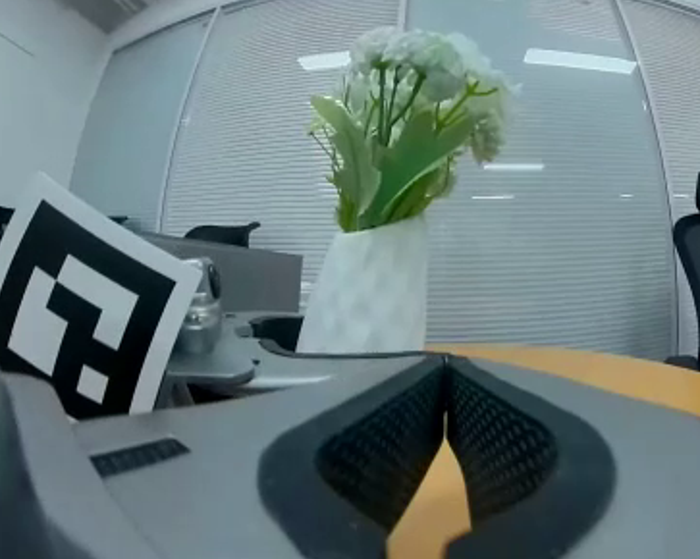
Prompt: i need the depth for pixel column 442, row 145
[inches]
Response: 5.4 inches

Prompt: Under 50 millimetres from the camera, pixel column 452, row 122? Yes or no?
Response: no

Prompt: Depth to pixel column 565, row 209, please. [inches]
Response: 31.0 inches

